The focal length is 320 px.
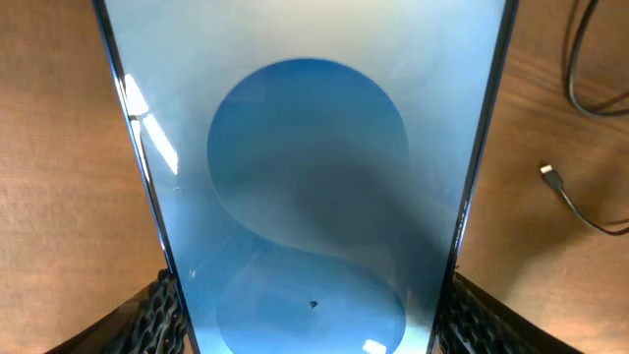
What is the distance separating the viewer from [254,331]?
0.088 meters

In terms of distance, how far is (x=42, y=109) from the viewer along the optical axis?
0.548 feet

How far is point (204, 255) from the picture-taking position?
77mm

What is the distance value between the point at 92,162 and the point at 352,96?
0.594ft

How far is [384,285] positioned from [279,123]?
49 mm

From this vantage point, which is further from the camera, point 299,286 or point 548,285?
point 548,285

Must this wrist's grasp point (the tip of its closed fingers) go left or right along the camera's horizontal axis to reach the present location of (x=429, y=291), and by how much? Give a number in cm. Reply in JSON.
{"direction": "right", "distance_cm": 3.1}

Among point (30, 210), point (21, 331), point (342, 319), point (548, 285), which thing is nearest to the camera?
point (342, 319)

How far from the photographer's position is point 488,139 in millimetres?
250

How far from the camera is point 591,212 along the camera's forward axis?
0.319m

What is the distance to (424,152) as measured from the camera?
0.067 metres

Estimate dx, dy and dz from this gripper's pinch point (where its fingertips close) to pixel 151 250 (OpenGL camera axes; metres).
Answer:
(-0.108, -0.015, -0.116)

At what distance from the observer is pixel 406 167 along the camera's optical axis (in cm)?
6.9

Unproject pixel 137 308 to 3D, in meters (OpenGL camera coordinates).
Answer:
(-0.040, -0.029, -0.070)

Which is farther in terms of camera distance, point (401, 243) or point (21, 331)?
point (21, 331)

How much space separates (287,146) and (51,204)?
0.191 meters

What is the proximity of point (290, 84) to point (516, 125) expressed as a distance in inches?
9.96

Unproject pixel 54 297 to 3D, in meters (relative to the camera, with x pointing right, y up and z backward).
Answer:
(-0.170, -0.078, -0.206)

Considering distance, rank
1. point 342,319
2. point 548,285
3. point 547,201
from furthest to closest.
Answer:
point 548,285
point 547,201
point 342,319

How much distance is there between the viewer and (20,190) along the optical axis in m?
0.178

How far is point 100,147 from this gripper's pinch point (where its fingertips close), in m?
0.157

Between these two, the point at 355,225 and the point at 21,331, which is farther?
the point at 21,331

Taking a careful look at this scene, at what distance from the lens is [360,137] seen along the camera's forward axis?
6.7 centimetres

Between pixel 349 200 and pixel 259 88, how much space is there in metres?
0.031

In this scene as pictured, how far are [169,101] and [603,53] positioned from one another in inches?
12.86

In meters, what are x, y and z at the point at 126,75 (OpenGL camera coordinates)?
(-0.036, 0.020, -0.061)

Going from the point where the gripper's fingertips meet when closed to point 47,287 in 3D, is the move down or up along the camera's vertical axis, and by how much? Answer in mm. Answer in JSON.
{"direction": "down", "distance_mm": 37}
